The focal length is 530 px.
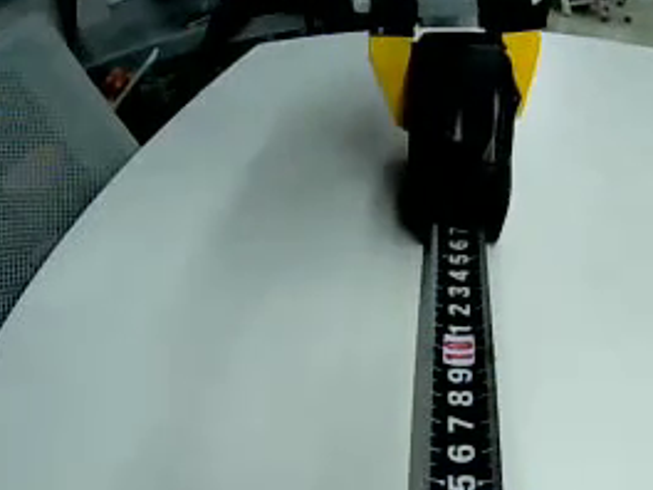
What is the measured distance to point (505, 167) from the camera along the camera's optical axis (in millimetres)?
215

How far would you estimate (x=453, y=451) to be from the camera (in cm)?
13.9

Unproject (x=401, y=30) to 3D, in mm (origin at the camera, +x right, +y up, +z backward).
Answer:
(31, 108, -247)

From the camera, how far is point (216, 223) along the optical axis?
0.283 metres

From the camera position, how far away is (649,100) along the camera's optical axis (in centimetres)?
37.1

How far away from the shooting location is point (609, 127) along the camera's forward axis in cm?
32.6

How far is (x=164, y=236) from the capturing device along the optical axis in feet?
0.936

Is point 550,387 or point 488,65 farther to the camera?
point 488,65

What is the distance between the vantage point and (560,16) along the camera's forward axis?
133.27 inches

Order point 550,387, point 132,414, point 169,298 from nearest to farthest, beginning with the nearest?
point 550,387 → point 132,414 → point 169,298

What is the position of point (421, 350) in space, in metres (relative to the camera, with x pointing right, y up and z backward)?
(0.034, -0.038, -0.182)

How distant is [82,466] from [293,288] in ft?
0.374

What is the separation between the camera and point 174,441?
173 millimetres

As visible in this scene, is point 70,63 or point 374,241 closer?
point 374,241

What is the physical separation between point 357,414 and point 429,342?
0.035 metres

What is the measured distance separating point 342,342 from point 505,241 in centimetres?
9.2

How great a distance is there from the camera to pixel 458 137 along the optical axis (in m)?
0.209

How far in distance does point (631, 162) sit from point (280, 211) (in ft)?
0.692

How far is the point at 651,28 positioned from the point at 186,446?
424.0 centimetres

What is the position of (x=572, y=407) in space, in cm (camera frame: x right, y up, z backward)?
(8.2, -5.3, -15.5)

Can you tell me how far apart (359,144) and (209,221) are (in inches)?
4.29

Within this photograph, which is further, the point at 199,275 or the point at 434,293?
the point at 199,275

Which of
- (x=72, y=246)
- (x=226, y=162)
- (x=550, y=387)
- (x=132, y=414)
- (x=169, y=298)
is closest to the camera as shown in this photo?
(x=550, y=387)
